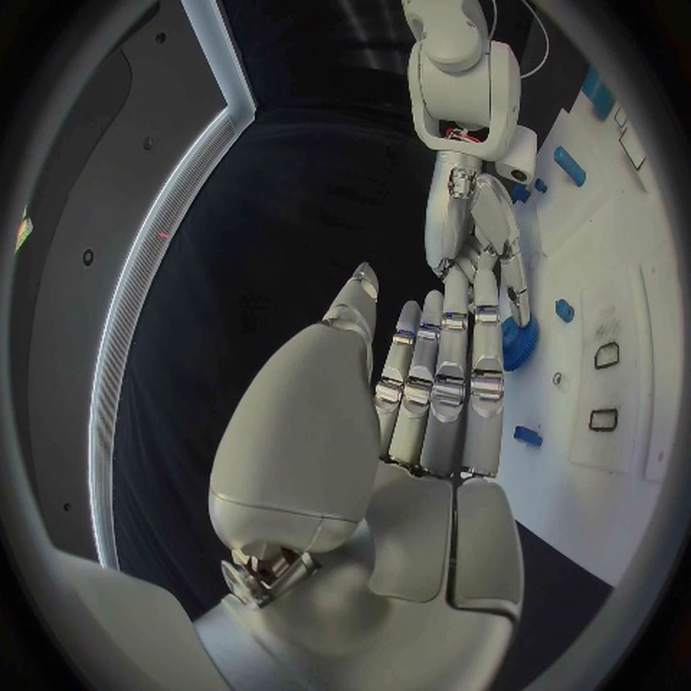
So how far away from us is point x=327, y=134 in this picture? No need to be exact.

About 0.82 meters.

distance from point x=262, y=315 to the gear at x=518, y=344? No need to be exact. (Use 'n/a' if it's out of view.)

About 0.69 meters.

